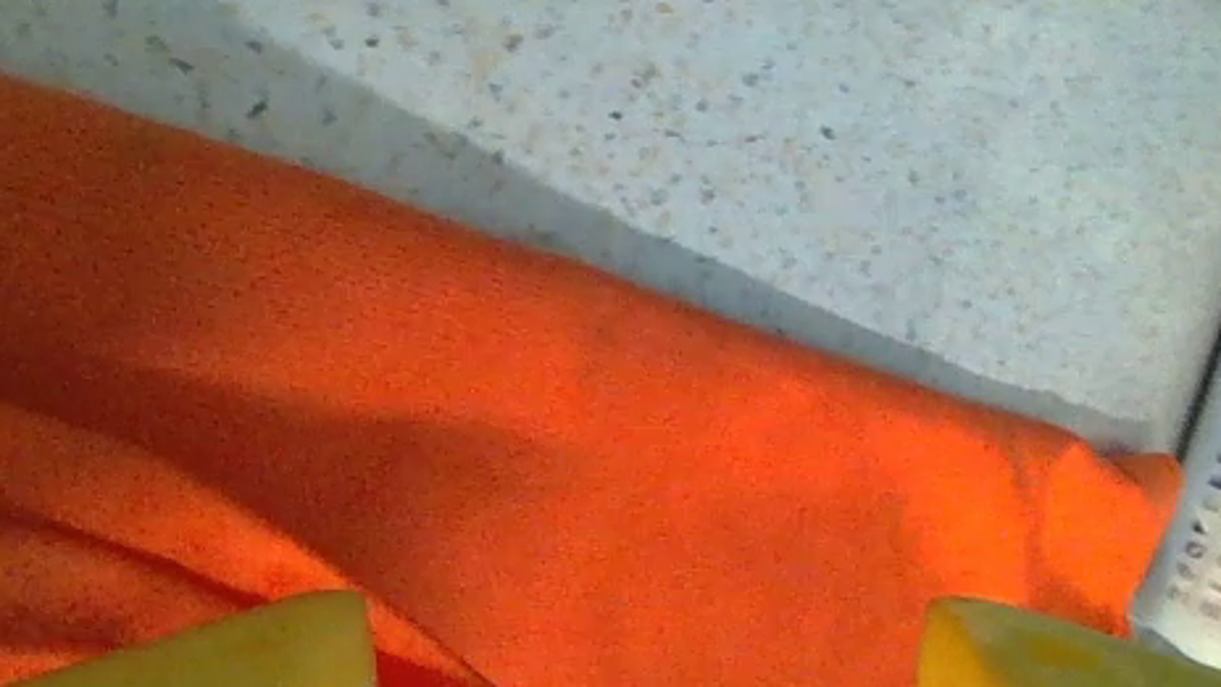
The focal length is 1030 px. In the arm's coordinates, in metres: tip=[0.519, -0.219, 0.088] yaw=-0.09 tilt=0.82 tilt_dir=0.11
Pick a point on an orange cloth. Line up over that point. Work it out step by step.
Orange cloth: at (135, 380)
Going straight down, the gripper lands at: (297, 427)
Gap right in the image ≈ -0.019 m
Gap up in the image ≈ 0.012 m
Image right, in the arm's axes = (cos(yaw), sin(yaw)) = (cos(-0.09), sin(-0.09)) = (0.996, -0.090)
Image up, in the arm's axes = (-sin(yaw), cos(yaw)) = (0.090, 0.996)
Move = gap right × image right + gap up × image up = -0.019 × (0.996, -0.090) + 0.012 × (0.090, 0.996) = (-0.018, 0.014) m
Target = tip + move = (0.519, -0.219) + (-0.018, 0.014) = (0.501, -0.205) m
Length of the move = √((-0.018)² + 0.014²) = 0.023 m
Lined up before the move (within 0.02 m)? 0.023 ≥ 0.02, so no
